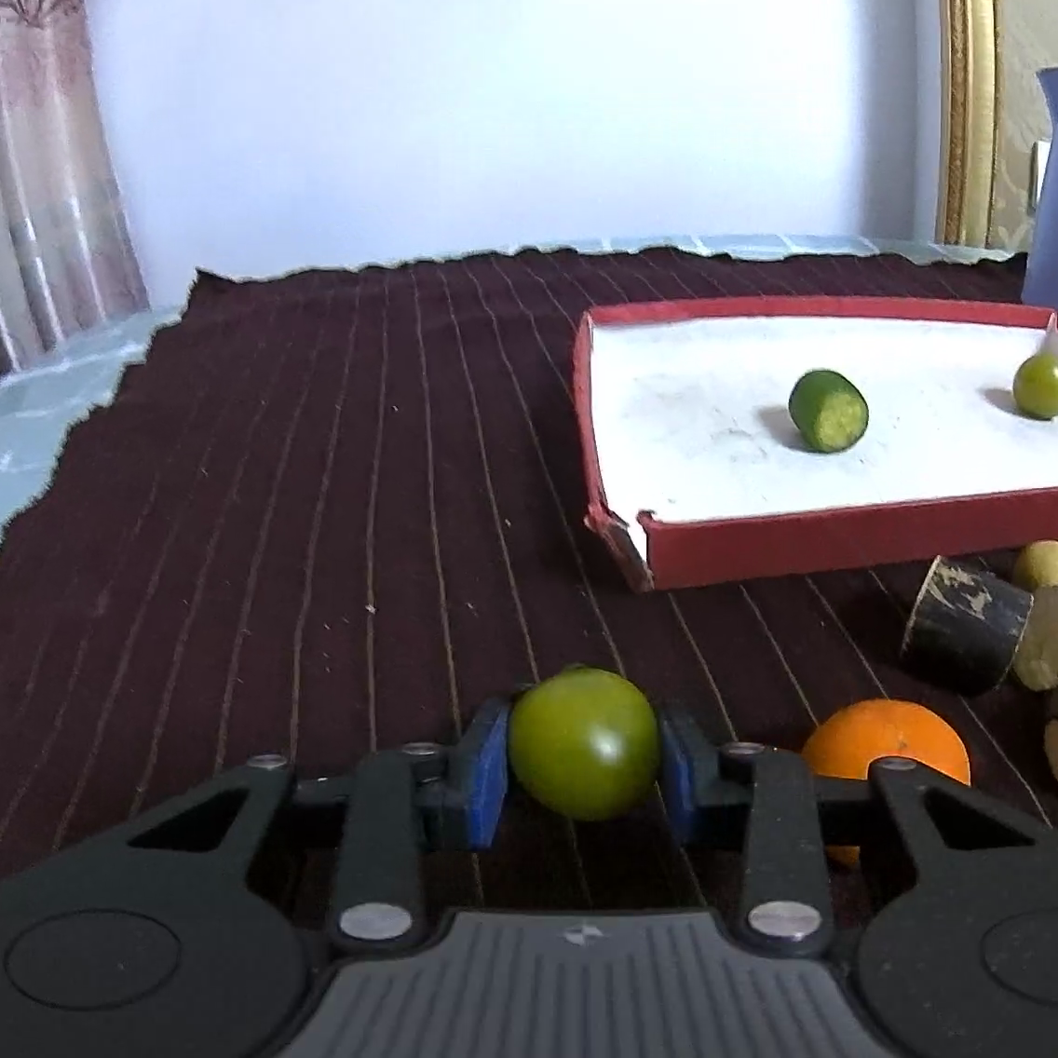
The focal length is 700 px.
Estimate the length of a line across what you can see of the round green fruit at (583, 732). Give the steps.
Actual size: about 3.2 cm
Endpoints: (583, 666), (583, 820)
Apparent size = 820 - 666 = 154 px
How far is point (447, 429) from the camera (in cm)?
34.0
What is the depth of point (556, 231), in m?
0.893
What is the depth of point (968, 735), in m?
0.176
